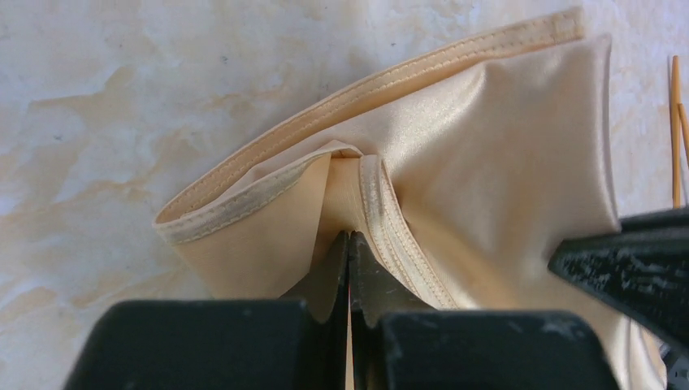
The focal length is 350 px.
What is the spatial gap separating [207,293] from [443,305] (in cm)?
9.7

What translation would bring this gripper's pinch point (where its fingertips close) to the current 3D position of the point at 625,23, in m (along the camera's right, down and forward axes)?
(0.248, -0.174, 0.164)

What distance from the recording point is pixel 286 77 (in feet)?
0.461

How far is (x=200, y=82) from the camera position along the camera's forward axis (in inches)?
4.85

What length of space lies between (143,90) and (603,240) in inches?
6.06

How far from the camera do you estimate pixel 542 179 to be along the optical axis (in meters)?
0.124

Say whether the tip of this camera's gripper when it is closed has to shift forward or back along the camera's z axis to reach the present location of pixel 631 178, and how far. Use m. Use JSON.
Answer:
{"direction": "forward", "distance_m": 0.181}

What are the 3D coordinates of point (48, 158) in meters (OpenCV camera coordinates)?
(-0.088, -0.011, 0.101)

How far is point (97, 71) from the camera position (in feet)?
0.351

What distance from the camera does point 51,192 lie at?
0.102 m

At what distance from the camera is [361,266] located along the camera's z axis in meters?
0.103

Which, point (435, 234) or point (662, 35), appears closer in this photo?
point (435, 234)

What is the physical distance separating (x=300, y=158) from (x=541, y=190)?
0.087 meters

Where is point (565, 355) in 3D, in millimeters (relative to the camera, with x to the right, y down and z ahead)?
(19, 14, 30)

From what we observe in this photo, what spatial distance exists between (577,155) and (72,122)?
16.0cm

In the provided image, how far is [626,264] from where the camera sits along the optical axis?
0.102 meters

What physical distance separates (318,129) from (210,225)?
5.3cm

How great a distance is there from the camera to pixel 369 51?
16.2 centimetres

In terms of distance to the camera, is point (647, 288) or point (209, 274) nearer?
point (647, 288)

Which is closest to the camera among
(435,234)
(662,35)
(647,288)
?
(647,288)

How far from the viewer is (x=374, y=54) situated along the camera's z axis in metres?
0.164

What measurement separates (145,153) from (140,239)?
0.093 feet

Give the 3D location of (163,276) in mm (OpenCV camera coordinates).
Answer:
(-63, 28, 119)

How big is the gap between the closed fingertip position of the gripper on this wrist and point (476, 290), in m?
0.058

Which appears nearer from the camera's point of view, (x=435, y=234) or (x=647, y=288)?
(x=647, y=288)

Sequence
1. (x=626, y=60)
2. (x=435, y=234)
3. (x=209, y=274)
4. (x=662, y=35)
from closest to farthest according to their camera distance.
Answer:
(x=209, y=274) → (x=435, y=234) → (x=626, y=60) → (x=662, y=35)

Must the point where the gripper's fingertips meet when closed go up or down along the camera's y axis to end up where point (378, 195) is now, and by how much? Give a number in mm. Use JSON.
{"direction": "up", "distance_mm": 19}
